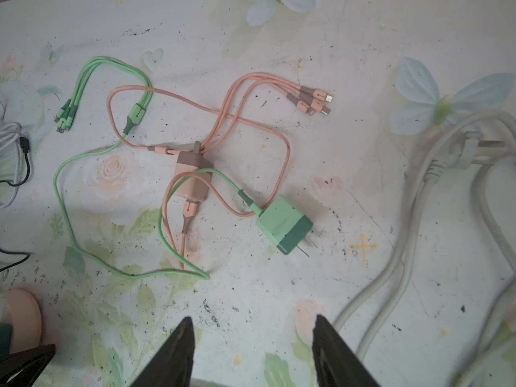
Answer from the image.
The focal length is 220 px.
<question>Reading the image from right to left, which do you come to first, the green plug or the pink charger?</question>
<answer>the green plug</answer>
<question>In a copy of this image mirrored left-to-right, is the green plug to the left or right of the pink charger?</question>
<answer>left</answer>
